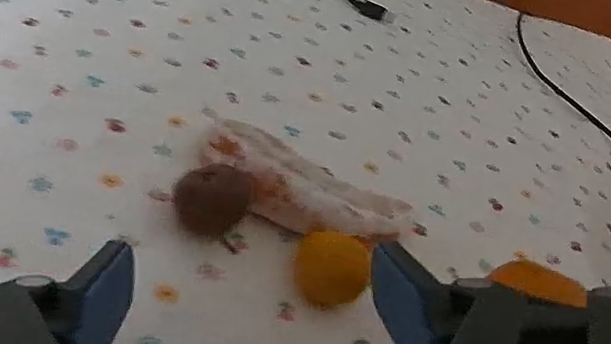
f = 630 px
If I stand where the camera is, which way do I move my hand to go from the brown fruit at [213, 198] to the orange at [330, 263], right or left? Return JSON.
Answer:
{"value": "right"}
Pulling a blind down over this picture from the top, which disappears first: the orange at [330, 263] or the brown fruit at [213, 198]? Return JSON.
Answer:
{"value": "the brown fruit"}
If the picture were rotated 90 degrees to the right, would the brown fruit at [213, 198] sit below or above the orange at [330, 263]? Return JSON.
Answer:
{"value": "above"}
